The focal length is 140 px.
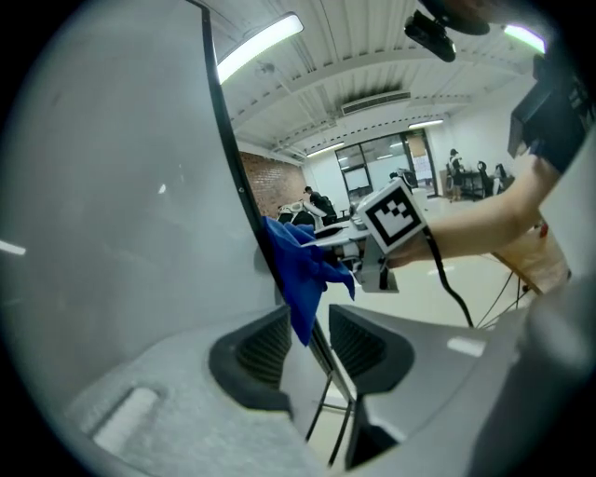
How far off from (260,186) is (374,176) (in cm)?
421.4

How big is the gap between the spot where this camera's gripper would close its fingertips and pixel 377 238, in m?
0.095

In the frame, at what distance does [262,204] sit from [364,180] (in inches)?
159.63

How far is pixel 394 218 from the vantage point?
0.132 m

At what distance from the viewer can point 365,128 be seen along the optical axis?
3633mm

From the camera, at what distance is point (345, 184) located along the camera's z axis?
4.794 meters

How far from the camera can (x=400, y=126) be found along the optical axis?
3.362 metres

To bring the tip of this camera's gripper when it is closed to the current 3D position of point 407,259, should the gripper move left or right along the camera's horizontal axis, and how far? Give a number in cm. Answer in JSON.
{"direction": "right", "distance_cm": 14.0}

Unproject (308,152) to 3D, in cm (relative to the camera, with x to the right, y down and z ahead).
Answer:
(15.9, -283.5, 415.1)

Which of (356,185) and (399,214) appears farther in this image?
(356,185)

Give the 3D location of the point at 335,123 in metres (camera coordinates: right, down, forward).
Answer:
(0.681, -2.487, 2.477)

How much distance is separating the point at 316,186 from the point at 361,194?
5.695 ft

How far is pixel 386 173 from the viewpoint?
441.9 cm

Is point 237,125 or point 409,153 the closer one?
point 237,125

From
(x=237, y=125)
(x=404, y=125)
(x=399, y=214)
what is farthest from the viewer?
(x=404, y=125)

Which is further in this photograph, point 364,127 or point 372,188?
point 372,188

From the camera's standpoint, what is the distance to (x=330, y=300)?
150.3 centimetres

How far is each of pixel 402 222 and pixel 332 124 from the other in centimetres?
345.1

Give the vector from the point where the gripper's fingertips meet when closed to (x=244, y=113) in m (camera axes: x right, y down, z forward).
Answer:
(-0.879, -1.911, 1.456)

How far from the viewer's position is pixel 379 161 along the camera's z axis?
4329mm

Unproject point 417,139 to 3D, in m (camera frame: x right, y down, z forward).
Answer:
(4.055, -3.579, 3.555)

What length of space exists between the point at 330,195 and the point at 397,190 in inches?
201.46

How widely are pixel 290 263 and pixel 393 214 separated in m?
0.140

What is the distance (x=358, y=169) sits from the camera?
457.3 centimetres

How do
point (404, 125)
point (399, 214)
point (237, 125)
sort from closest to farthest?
point (399, 214) → point (237, 125) → point (404, 125)

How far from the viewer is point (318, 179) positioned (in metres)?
4.742
